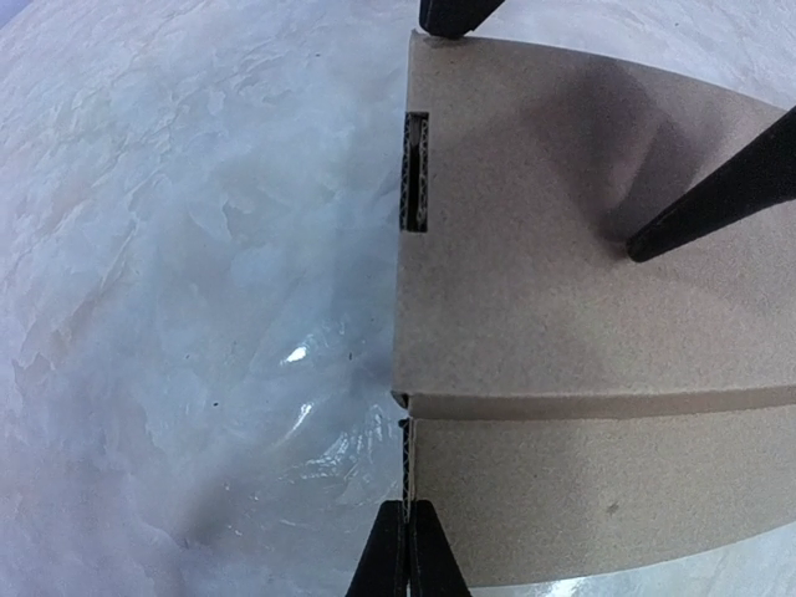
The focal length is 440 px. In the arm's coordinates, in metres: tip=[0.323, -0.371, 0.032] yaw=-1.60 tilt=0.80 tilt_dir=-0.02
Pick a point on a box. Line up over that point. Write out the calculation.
Box: at (598, 398)
Spot straight below the gripper: (405, 505)
Error right in the image ~ 0.035 m
Error up in the image ~ 0.023 m
Image right, in the arm's axes = (cos(yaw), sin(yaw)) = (cos(-1.60), sin(-1.60)) = (-0.029, -1.000)
Image up, in the arm's axes = (-sin(yaw), cos(yaw)) = (1.000, -0.029)
Move = error right * image right + error up * image up = 0.035 * (-0.029, -1.000) + 0.023 * (1.000, -0.029) = (0.022, -0.036) m
New position = tip + move = (0.323, -0.371) + (0.022, -0.036) = (0.345, -0.407) m
Distance to move = sqrt(0.022**2 + (-0.036)**2) = 0.042 m
Lined up to begin with (within 0.02 m)? 0.042 >= 0.02, so no
